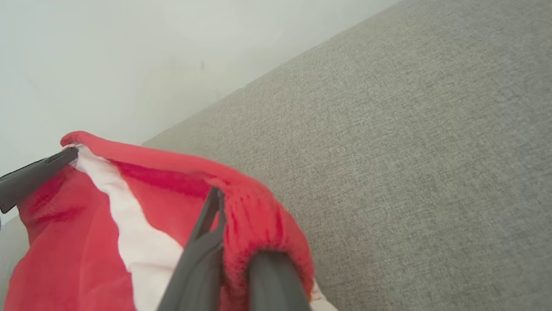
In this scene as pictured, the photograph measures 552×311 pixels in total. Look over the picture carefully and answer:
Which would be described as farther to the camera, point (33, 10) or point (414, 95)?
point (33, 10)

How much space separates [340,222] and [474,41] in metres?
0.170

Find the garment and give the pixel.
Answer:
[68, 287]

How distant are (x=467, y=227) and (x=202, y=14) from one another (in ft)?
1.394

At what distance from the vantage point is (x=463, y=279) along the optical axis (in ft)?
0.444

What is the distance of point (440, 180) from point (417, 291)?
0.207 ft

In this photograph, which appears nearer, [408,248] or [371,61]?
[408,248]

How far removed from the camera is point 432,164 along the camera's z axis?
7.32 inches

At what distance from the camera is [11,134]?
521 millimetres

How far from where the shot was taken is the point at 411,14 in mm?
325

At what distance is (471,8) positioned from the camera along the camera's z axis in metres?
0.280

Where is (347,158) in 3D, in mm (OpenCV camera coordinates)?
(48, 3, 221)

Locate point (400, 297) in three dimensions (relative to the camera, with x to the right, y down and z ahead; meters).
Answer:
(0.054, 0.062, 0.140)

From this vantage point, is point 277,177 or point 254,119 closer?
point 277,177

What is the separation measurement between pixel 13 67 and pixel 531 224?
0.624 m

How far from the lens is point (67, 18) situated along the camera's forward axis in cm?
43.9

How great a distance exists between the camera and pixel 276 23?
471mm

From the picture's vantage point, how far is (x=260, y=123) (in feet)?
1.022
